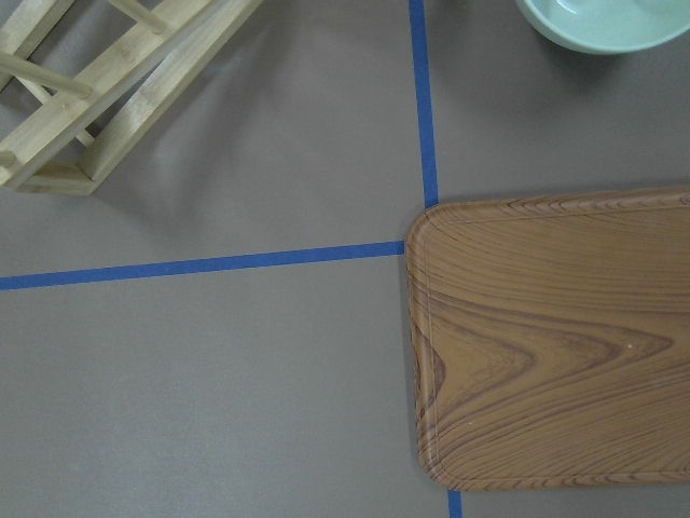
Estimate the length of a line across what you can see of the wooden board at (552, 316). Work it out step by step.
Actual size ~ 21.5 cm
Edges: (546, 197), (562, 486)
Size in the image = sqrt((562 - 546)**2 + (486 - 197)**2) = 289 px
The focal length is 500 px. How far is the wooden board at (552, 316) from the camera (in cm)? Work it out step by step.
Distance from the camera = focal length * actual size / size in the image = 500 * 21.5 / 289 = 37.2 cm
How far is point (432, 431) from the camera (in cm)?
37.6
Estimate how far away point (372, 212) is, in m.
0.373
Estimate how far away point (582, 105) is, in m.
0.352
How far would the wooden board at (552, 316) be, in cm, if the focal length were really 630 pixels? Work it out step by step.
Distance from the camera = focal length * actual size / size in the image = 630 * 21.5 / 289 = 46.9 cm
